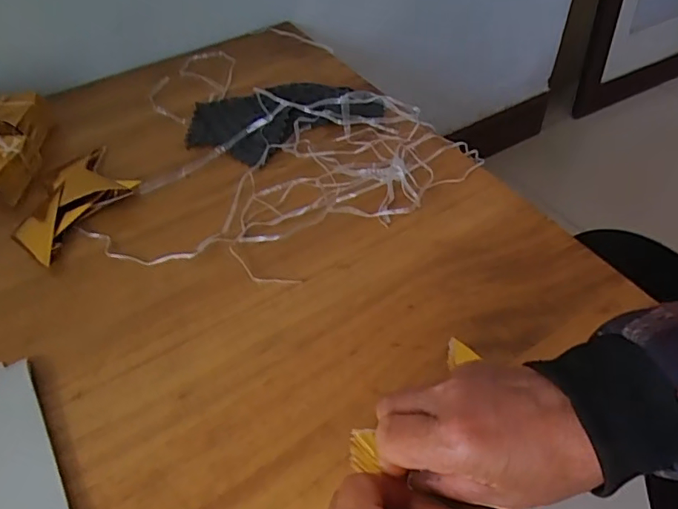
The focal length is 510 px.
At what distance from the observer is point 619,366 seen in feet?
0.812

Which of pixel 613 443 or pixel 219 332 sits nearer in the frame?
pixel 613 443

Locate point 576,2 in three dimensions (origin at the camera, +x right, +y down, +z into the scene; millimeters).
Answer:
(581, -615, 1256)

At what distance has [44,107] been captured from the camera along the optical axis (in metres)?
0.576

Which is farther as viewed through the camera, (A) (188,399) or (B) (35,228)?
(B) (35,228)

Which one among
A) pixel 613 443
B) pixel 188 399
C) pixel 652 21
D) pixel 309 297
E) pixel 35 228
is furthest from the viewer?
pixel 652 21

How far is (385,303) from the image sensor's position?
41.0 centimetres

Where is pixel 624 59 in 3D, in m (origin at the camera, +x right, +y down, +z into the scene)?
(0.724, -0.494, 1.304)

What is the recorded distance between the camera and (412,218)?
469 millimetres

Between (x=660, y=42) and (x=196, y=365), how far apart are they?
4.853 feet

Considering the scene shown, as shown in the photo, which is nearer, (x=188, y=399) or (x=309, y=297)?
(x=188, y=399)

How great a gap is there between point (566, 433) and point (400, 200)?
0.961ft

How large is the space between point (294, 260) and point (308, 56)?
35.1 cm

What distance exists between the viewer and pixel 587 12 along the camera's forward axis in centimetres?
131.2

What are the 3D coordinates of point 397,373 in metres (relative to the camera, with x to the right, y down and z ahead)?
(0.042, 0.086, 0.369)

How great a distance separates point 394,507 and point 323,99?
412 millimetres

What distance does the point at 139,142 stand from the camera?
1.890 feet

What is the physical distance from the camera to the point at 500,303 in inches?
15.84

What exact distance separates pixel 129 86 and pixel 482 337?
52.2cm

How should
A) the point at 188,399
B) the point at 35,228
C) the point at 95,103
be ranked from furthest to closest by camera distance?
the point at 95,103
the point at 35,228
the point at 188,399

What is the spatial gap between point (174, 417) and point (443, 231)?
26.7 cm

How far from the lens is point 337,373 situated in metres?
0.372

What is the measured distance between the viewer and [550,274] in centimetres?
41.9
